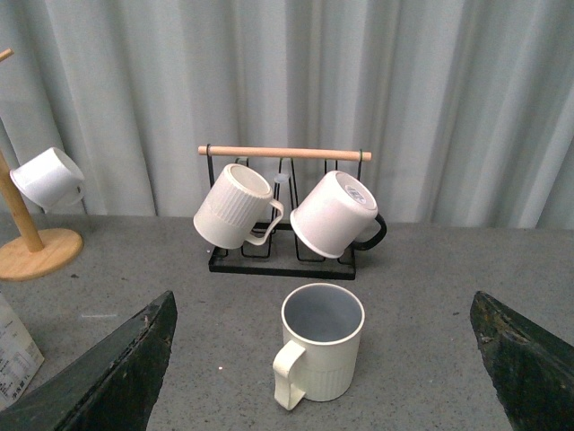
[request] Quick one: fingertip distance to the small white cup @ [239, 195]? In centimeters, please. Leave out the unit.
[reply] 37.2
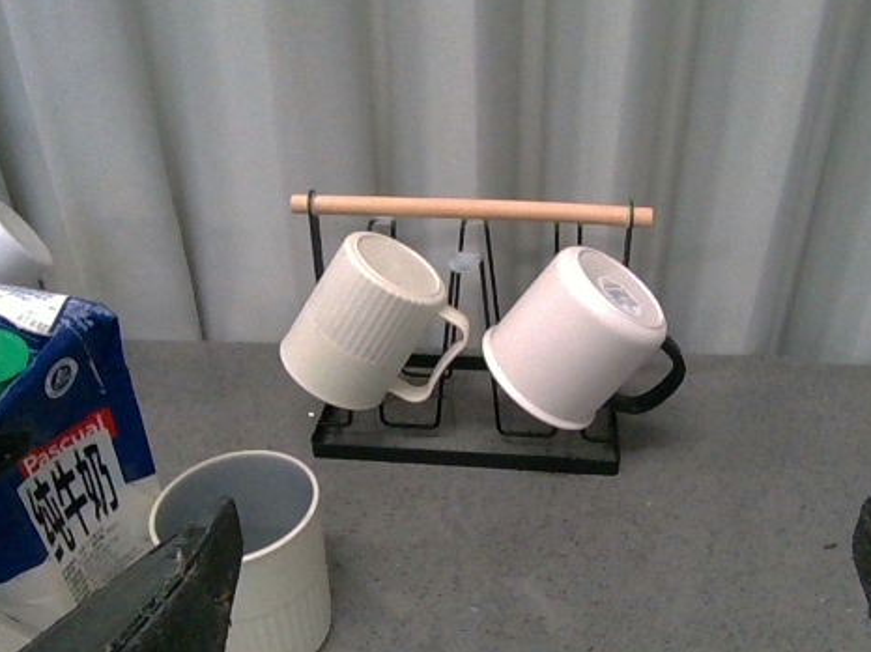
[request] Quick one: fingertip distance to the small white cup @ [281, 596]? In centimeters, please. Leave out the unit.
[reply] 30.1
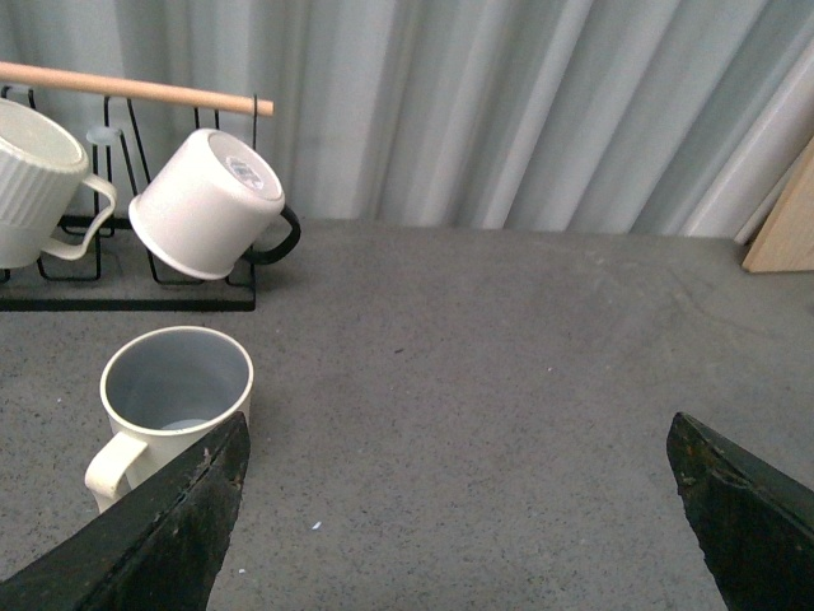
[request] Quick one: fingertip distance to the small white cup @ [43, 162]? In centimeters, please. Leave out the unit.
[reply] 36.9
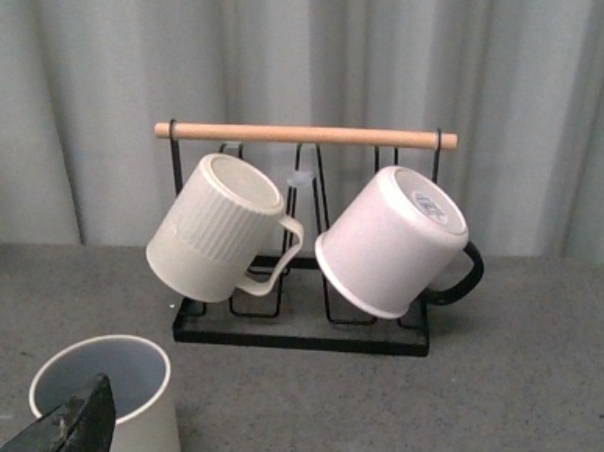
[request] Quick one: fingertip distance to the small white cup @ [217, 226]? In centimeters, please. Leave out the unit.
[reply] 37.8
